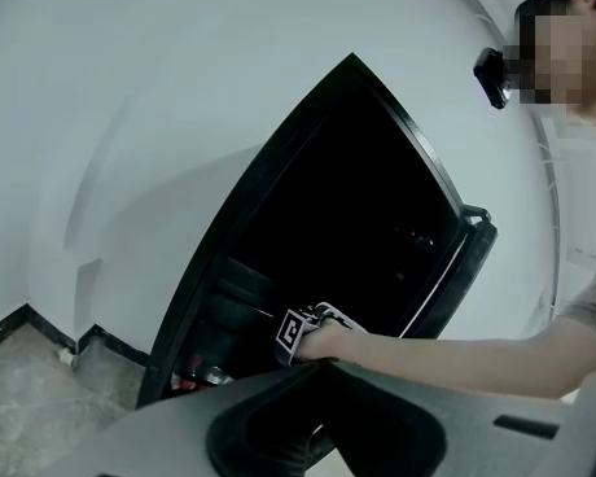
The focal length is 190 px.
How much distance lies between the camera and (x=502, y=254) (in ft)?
2.772

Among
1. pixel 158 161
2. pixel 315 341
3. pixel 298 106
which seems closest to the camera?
pixel 298 106

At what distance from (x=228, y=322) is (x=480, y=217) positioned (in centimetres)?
66.2

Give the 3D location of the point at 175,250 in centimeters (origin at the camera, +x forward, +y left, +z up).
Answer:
(57.4, 38.5, -2.8)

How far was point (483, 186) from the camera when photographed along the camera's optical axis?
0.796m

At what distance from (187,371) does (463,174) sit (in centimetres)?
130.5

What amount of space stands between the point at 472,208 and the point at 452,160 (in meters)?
0.641

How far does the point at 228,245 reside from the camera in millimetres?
215

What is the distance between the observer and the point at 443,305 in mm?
283

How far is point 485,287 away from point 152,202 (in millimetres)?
1649

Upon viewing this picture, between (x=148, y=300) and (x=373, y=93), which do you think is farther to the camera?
(x=148, y=300)

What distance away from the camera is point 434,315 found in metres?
0.285

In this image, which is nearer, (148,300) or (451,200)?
(451,200)

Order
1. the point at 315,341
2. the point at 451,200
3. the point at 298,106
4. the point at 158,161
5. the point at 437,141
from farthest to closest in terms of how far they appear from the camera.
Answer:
the point at 437,141, the point at 158,161, the point at 451,200, the point at 315,341, the point at 298,106

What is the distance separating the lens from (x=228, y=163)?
22.60 inches

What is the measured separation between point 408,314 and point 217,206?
1.900 ft

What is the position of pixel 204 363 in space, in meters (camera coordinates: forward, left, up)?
(0.432, 0.259, -0.319)

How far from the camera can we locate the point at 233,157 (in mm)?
575

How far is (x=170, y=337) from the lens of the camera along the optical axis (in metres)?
0.213

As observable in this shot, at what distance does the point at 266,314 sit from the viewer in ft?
1.751

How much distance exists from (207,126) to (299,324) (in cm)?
60.8

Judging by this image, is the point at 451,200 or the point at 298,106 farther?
the point at 451,200

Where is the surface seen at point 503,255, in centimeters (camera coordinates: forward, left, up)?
(85.0, -128.4, -5.4)
